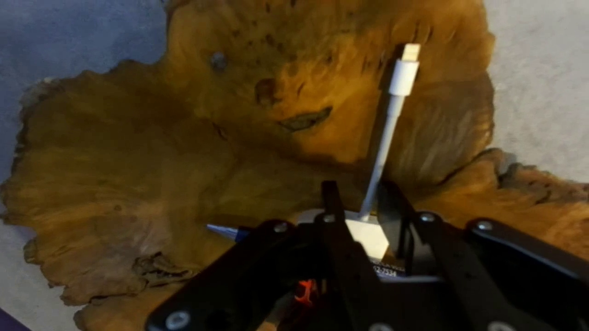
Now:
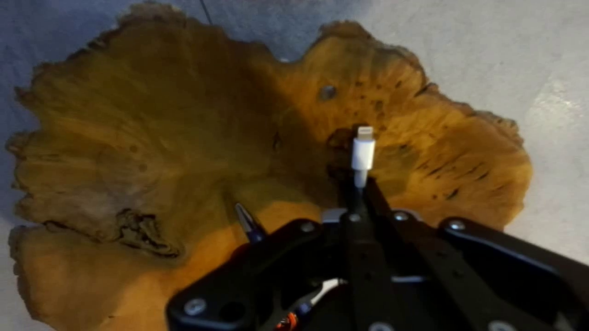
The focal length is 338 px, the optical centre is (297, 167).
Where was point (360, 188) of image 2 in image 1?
moved
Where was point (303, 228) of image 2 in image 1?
on the gripper
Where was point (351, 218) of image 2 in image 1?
on the gripper
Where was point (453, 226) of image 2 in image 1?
on the gripper
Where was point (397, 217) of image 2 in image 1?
on the gripper
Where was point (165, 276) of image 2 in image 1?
hidden
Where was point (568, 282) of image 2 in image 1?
on the gripper
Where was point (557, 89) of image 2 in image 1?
out of view
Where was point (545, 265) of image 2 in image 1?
on the gripper
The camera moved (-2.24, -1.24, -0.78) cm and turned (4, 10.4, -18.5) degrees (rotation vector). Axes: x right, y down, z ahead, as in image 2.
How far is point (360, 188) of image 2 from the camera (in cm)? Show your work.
In image 1: it moved, so can't triangulate
Depth ≈ 15.7 cm
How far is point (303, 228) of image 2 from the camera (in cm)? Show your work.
In image 1: it moves with the camera, so can't triangulate
Depth ≈ 11.9 cm
